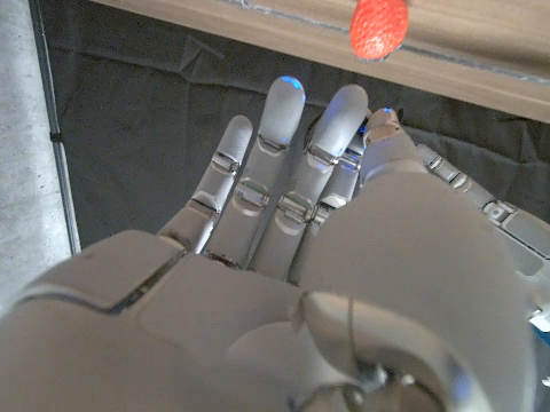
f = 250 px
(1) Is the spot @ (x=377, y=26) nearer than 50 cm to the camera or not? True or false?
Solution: true
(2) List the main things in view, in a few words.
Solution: robot hands, red strawberry-like object, wooden surface, black cloth
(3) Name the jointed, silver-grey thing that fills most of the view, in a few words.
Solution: a robotic hand
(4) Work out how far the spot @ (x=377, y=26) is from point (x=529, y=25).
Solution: Roughly 10.8 cm in a straight line.
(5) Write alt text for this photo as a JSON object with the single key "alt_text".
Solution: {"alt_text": "Grey robotic hands with jointed fingers in front of dark fabric, with a red strawberry-like object on a wooden surface."}
